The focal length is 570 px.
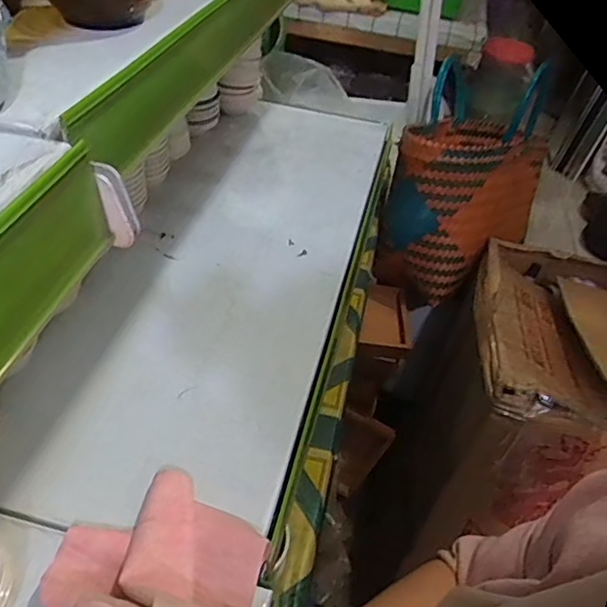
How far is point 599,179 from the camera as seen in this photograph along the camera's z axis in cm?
261.4

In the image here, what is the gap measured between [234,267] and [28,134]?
20.11 inches

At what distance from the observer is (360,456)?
1101 mm

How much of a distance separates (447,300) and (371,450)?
319mm

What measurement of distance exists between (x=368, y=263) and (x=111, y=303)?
0.456 meters

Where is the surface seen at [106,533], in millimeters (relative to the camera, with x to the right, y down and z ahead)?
(-157, 184, 458)

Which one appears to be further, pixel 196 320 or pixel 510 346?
pixel 510 346

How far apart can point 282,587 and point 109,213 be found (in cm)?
46.4

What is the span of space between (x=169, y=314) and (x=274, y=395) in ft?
0.538

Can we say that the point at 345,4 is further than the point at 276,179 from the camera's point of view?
Yes

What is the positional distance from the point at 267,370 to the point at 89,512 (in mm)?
222

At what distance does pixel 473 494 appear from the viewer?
0.882m

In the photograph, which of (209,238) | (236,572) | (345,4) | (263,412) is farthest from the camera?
(345,4)

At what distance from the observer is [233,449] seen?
540 millimetres

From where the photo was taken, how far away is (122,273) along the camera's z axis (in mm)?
688

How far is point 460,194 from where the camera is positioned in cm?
93.5

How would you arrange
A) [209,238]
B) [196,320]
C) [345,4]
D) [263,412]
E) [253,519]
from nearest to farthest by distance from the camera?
[253,519] < [263,412] < [196,320] < [209,238] < [345,4]

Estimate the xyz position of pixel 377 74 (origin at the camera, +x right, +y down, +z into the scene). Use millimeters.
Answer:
(283, -877, 2185)

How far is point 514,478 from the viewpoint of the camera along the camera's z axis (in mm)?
845

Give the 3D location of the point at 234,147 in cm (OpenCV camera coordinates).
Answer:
(-11.6, -26.2, 96.3)

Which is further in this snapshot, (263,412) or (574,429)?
(574,429)

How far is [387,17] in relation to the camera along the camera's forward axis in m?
1.914

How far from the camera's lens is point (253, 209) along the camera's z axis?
831 millimetres
